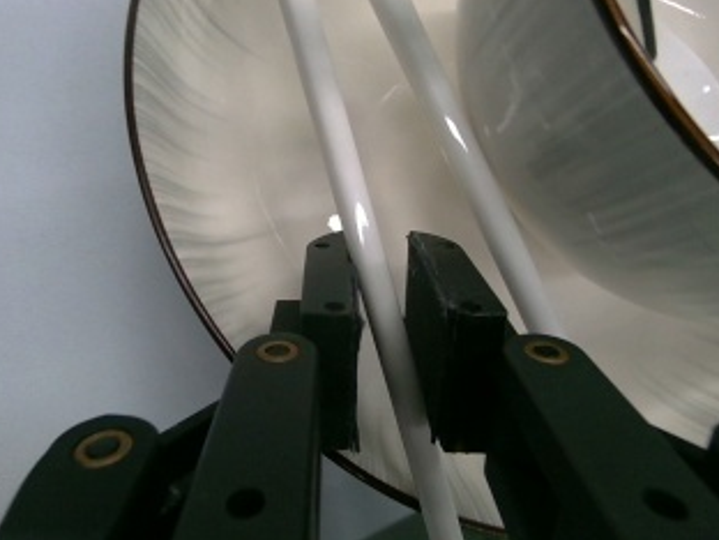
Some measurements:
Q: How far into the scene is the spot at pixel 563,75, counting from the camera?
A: 7.1 cm
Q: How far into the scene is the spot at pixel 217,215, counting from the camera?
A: 10.3 cm
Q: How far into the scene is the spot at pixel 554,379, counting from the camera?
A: 6.5 cm
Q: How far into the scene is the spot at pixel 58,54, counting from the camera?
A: 11.6 cm
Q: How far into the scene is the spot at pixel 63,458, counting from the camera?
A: 5.3 cm
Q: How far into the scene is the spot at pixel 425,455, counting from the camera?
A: 8.1 cm
